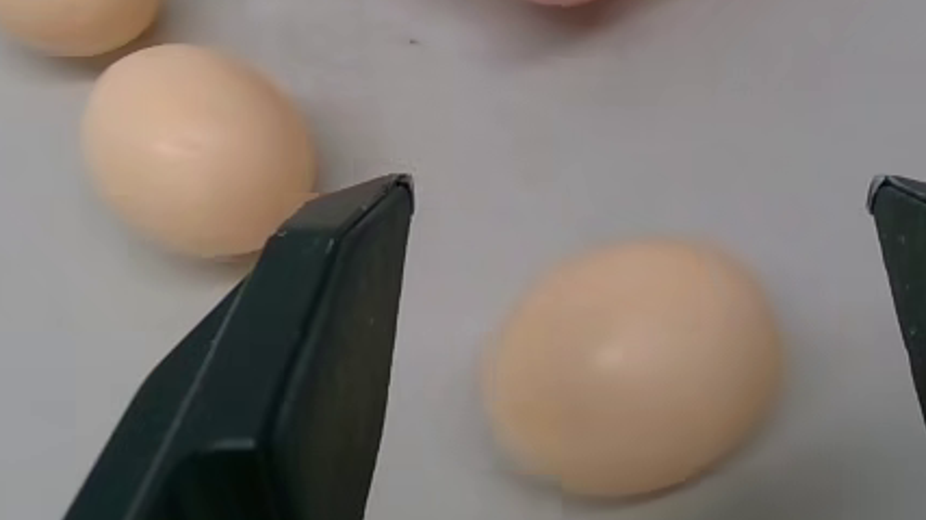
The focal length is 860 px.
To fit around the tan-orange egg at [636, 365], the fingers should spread 4.8 cm.
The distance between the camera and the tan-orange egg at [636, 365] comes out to 13.0 cm.
